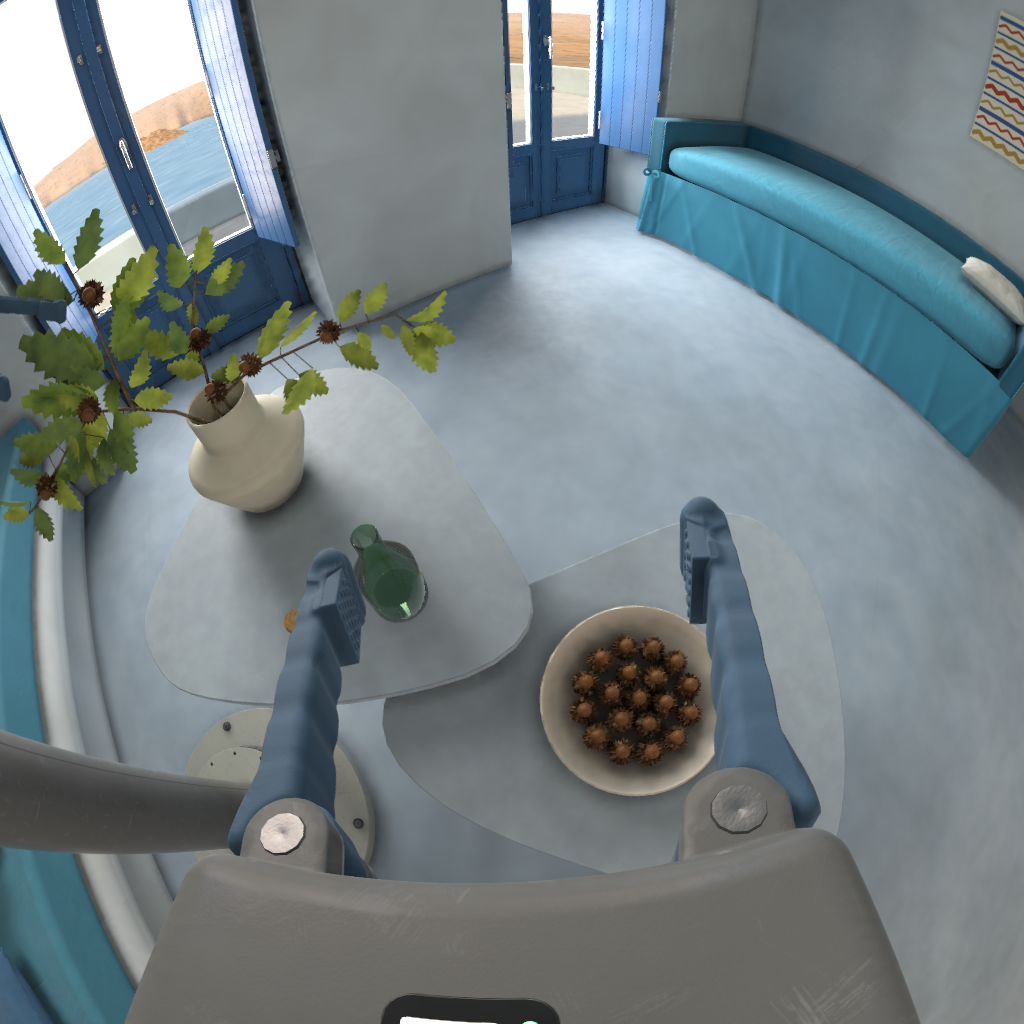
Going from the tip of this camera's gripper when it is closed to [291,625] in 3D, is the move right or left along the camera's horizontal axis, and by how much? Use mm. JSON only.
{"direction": "left", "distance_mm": 333}

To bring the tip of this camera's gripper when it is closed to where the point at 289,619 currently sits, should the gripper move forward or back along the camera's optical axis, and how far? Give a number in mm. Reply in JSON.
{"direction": "forward", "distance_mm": 465}

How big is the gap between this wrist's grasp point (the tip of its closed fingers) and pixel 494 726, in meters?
0.558

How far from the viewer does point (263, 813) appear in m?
0.065

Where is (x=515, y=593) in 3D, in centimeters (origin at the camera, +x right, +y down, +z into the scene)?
(0.5, 12.3, 69.8)

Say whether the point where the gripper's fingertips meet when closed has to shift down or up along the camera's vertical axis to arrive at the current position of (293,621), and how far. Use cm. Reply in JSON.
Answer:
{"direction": "down", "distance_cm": 14.7}

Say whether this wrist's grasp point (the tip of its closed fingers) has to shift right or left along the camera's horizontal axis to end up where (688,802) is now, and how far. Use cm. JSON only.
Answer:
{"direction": "right", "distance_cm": 2.6}

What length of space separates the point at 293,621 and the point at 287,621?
11mm

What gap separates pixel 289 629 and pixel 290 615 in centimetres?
2.3

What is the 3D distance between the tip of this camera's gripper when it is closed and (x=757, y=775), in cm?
12.4

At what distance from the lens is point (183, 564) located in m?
0.737

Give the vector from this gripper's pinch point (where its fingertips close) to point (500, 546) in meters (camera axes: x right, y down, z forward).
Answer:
(-0.020, 0.037, 0.567)

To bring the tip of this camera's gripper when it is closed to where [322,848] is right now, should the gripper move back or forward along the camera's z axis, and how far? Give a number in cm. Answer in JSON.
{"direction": "back", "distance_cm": 11.7}

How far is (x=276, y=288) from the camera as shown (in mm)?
1873

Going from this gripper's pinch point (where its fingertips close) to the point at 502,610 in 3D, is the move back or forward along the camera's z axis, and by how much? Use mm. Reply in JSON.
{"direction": "forward", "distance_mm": 508}

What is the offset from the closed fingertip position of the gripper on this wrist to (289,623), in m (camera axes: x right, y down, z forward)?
(-0.337, 0.150, 0.461)

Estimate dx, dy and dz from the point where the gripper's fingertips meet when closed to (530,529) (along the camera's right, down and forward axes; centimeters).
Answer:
(5.0, 3.0, 111.4)

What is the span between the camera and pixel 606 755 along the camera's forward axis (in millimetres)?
602

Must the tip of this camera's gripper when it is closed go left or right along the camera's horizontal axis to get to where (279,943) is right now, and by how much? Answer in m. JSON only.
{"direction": "left", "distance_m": 0.030}
